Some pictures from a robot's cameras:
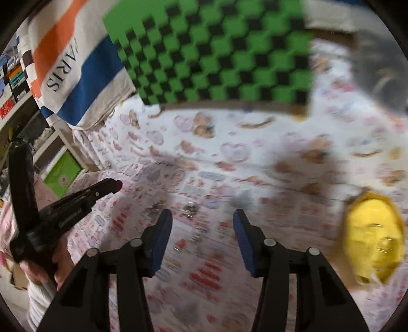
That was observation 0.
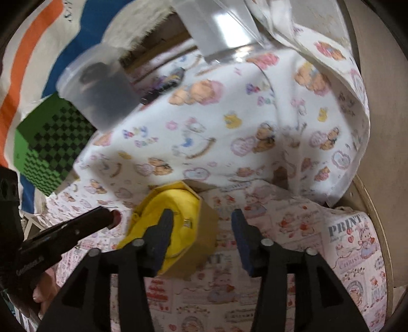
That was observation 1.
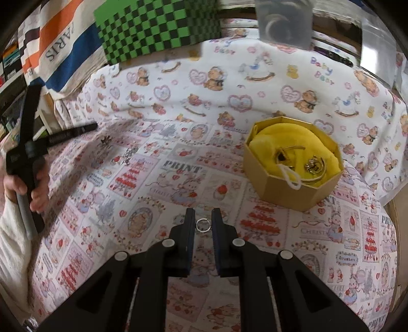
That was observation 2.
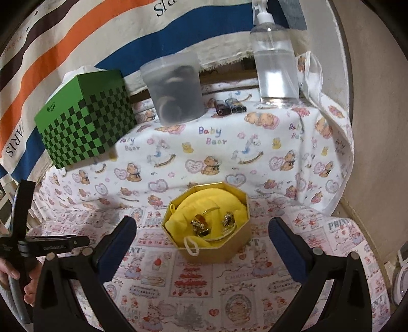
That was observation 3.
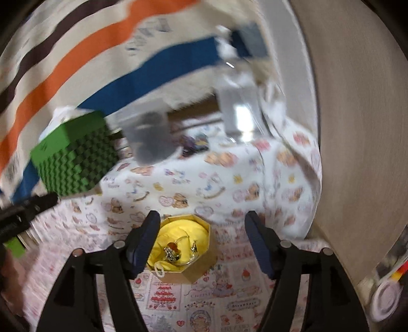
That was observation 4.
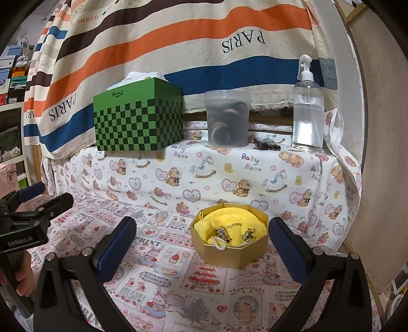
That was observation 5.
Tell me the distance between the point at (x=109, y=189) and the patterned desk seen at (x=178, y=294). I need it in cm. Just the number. 31.3
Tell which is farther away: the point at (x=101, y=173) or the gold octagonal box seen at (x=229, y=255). point at (x=101, y=173)
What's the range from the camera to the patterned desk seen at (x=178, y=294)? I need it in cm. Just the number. 14.2
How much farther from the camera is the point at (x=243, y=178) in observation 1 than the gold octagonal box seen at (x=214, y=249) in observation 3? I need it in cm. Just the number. 4.5
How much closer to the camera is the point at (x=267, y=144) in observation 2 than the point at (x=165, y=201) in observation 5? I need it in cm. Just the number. 17.5
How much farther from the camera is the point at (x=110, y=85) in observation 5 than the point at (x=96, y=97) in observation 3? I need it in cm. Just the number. 13.8
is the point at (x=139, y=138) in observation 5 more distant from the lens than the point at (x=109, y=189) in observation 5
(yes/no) No.
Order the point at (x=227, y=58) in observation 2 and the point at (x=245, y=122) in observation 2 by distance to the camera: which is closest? point at (x=227, y=58) in observation 2
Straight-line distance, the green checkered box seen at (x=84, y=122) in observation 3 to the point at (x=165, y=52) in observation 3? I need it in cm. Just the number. 19.3
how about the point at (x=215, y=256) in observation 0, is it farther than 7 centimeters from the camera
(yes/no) Yes.
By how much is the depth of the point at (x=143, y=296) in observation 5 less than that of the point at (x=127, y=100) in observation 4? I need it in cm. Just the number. 14.6
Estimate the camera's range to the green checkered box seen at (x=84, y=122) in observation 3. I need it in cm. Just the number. 17.4
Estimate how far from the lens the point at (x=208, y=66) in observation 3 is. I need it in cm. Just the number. 22.5
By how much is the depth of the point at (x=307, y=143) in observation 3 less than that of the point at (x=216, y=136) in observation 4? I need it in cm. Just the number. 11.3
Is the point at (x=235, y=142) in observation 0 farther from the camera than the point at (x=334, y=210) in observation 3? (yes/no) No.
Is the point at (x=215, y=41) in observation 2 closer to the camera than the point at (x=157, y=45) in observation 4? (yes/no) Yes.
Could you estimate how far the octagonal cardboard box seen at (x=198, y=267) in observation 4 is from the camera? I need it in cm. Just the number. 18.8
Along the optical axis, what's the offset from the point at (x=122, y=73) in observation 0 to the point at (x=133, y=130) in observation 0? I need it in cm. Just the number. 7.4
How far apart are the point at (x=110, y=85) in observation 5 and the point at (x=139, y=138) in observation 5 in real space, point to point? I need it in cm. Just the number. 22.0
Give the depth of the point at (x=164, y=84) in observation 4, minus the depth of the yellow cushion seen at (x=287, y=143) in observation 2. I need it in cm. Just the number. 6.4
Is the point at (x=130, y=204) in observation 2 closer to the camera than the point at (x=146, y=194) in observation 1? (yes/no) Yes.
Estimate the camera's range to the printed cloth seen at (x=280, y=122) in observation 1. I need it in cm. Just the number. 12.7
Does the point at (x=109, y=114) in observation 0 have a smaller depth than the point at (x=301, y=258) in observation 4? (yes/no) No.
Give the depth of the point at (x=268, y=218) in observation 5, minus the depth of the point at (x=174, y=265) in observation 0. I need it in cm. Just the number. 5.8
